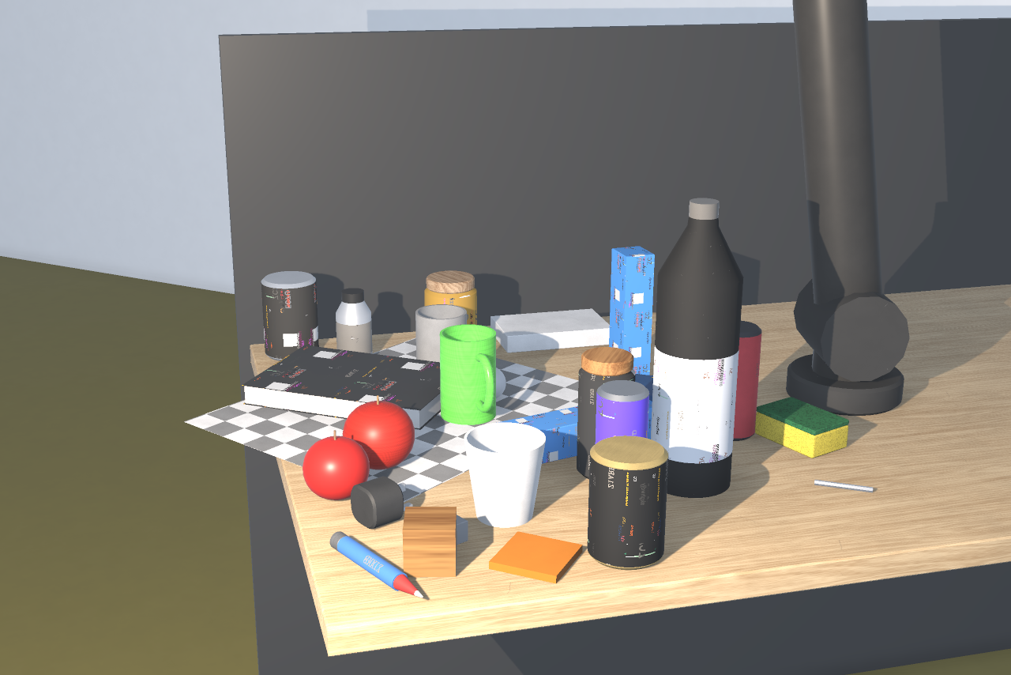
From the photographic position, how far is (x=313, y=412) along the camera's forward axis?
162.2cm

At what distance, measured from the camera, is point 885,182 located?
2.176m

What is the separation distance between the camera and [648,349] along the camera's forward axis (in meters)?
1.700

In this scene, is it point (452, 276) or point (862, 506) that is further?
point (452, 276)

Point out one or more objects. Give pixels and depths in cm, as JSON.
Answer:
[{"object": "bottle", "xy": [697, 356], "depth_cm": 135.1}, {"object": "can", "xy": [627, 502], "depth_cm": 122.4}]

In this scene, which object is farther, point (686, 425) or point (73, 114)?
point (73, 114)

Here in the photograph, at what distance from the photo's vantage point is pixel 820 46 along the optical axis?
1.513 metres

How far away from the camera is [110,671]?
2.477 m

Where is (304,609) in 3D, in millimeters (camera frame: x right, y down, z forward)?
(-325, 439, 2137)

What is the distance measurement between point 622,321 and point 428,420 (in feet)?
0.927

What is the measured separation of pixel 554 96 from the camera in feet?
6.501

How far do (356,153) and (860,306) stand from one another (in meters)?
0.765

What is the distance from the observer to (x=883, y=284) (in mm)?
2235

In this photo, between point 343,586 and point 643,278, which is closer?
point 343,586

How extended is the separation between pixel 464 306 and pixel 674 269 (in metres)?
0.499

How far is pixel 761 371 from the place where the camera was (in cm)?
177.4

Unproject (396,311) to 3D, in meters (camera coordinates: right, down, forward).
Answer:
(-0.166, -0.039, 2.022)

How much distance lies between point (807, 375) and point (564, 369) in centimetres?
32.3
